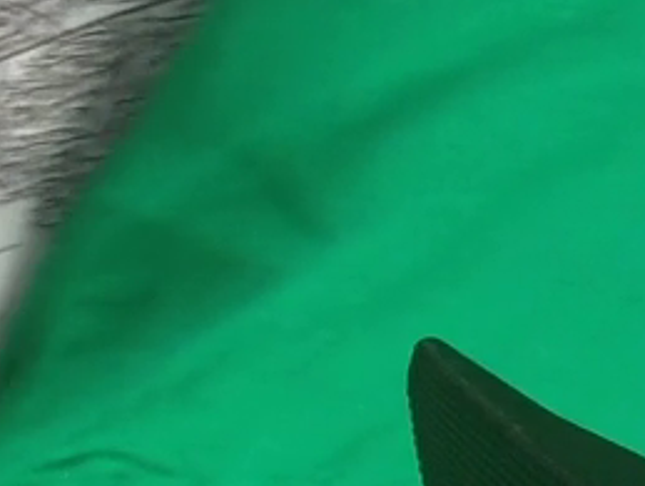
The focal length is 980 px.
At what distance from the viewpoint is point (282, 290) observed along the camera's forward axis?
169mm

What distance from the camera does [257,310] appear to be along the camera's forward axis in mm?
170

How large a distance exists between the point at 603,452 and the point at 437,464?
3.5 cm

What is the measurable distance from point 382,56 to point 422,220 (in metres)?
0.04

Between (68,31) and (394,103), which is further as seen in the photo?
(394,103)

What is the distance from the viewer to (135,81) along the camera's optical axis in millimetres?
133

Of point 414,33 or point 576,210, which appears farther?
point 576,210

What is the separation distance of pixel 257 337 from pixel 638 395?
0.423 feet

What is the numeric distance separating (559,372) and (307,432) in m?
0.07

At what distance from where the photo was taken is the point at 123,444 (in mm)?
181

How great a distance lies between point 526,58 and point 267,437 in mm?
92

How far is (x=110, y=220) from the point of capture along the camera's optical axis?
141mm

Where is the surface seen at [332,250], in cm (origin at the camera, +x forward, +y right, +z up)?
(16.8, 0.1, -0.1)

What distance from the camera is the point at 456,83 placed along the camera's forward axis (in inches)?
6.07

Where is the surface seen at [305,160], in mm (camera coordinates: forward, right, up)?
(151, -3, 13)

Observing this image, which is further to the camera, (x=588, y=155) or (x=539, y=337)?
(x=539, y=337)

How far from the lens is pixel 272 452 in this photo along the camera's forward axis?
0.20 metres

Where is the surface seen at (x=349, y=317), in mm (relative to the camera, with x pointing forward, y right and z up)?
(187, 5, -14)

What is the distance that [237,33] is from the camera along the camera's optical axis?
0.13 metres

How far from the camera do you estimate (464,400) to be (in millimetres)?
118

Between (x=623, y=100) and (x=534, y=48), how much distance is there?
0.088 ft

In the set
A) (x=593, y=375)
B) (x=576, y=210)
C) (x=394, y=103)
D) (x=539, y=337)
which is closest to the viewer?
(x=394, y=103)

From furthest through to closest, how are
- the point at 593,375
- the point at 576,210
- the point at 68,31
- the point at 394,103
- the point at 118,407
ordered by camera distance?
the point at 593,375 > the point at 576,210 > the point at 118,407 > the point at 394,103 > the point at 68,31
